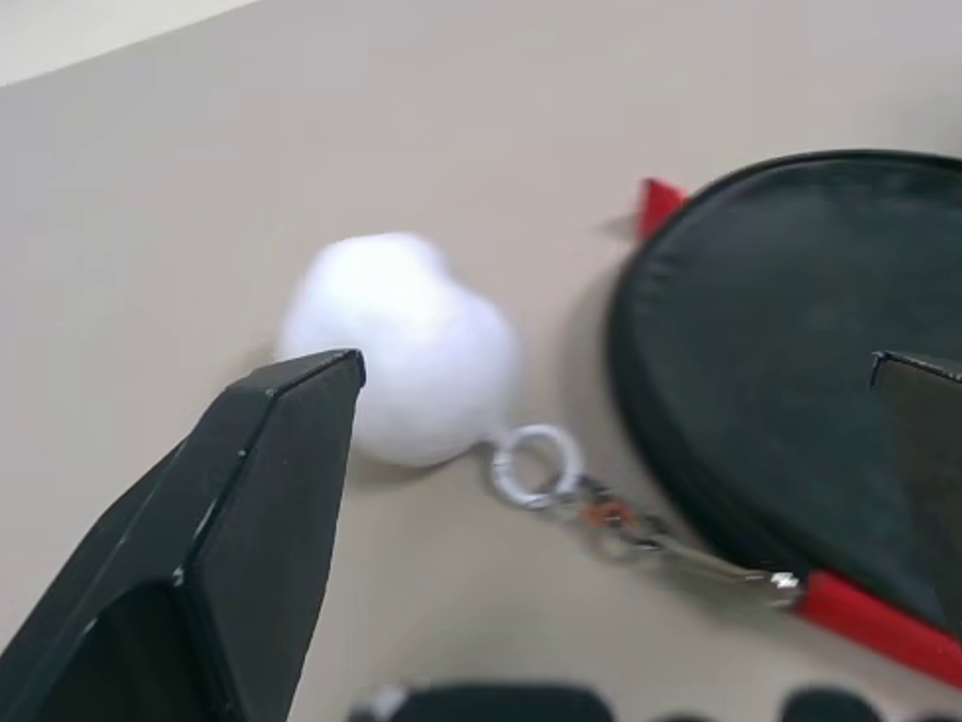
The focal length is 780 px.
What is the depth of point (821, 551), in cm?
16.0
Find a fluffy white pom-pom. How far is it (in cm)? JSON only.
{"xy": [380, 296], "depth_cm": 17.8}
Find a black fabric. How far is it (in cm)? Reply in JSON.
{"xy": [817, 262], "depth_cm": 23.5}
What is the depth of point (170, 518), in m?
0.062
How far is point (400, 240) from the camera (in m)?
0.198
